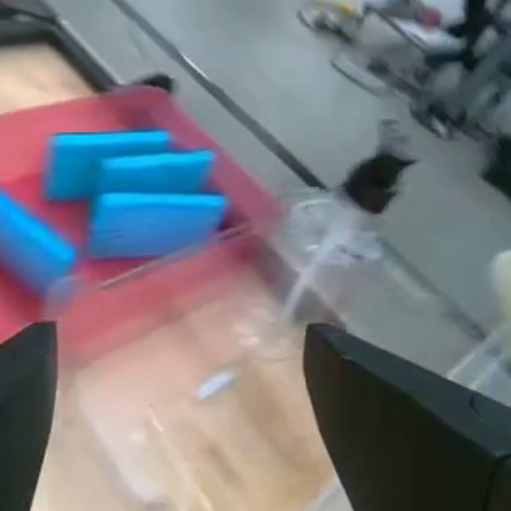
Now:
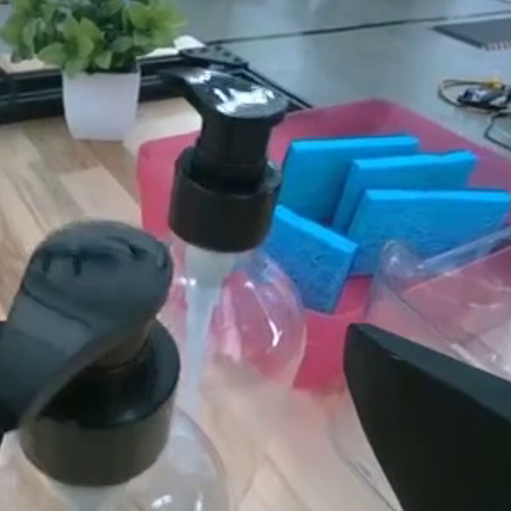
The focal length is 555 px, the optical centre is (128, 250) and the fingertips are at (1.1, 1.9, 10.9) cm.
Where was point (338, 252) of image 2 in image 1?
[57, 256]
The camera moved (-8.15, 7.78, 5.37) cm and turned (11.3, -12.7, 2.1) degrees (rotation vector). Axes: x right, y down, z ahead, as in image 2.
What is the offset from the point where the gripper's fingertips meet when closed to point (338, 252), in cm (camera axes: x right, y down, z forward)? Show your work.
Same point in image 1: (57, 256)
Lens distortion: small
Corrected for the turn = (57, 256) rotated by (-11.3, 12.7, -2.1) degrees = (183, 368)
Disparity in x = 183 - 338 = -155 px
Pixels from centre = 183 - 128 = 55 px
Depth = (focal length · move right - pixels from centre · move ahead) / disparity = (555 · (-8.15) - 55 · 5.37) / (-155) = (-4523.25 - 295.35) / (-155) = -4818.6 / (-155) = 31.1 cm
Right of the camera = (x - centre x) · depth / focal length = (338 - 128) · 31.1 / 555 = 11.8 cm
Down from the camera = (y - centre y) · depth / focal length = (252 - 250) · 31.1 / 555 = 0.1 cm
Offset = (right, down, depth) - fingertips = (11.8, 0.1, 31.1) - (1.1, 1.9, 10.9) = (10.7, -1.8, 20.2) cm
Would the fingertips close on that exact spot? no
